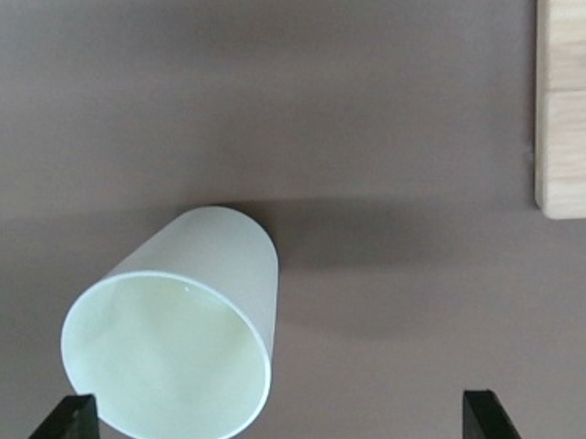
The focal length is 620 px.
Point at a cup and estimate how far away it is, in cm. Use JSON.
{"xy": [170, 337], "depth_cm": 26.8}
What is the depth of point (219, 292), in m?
0.209
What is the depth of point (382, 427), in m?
0.317
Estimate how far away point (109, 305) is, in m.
0.242
